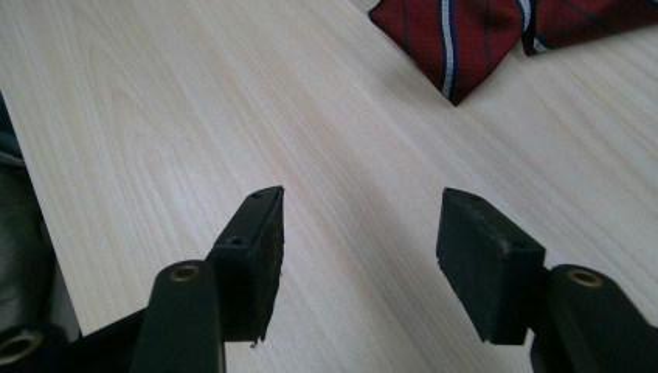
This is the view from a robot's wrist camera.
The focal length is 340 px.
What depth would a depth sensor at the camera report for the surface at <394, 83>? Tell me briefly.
6.9 in, roughly.
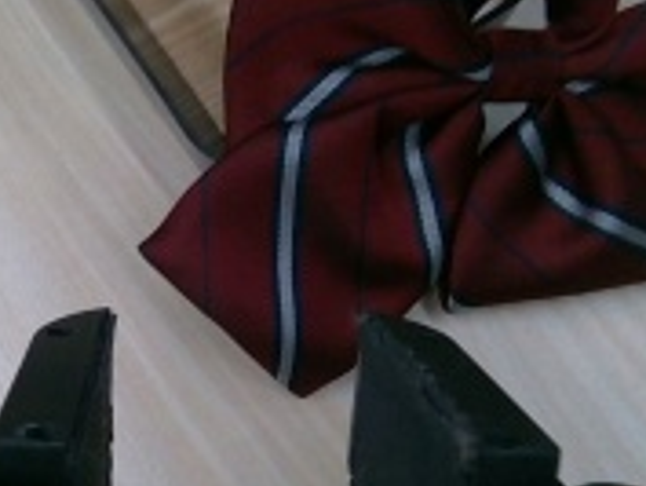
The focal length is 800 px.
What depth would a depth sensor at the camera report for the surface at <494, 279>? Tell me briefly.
8.2 in, roughly.
